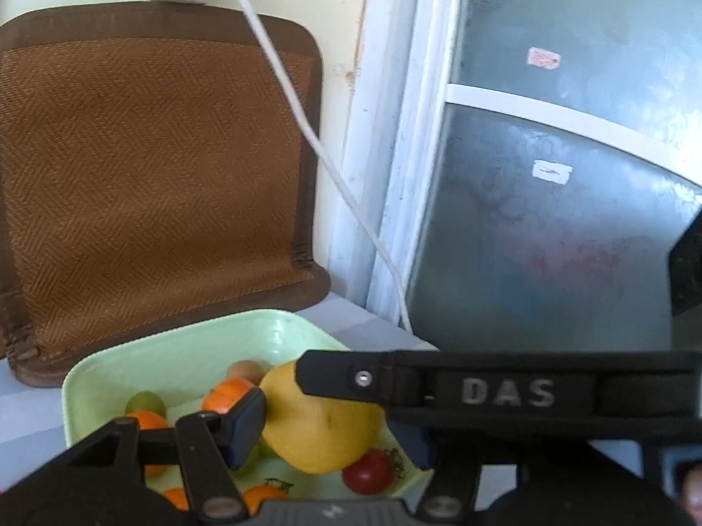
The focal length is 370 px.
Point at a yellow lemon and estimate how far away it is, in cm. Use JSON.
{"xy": [318, 435], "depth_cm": 13.3}
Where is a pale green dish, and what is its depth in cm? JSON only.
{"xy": [179, 363], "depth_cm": 23.9}
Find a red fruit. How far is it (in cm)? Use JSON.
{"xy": [372, 474], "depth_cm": 18.5}
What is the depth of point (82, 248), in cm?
28.2
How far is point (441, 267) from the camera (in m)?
0.439
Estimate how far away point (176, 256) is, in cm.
35.9
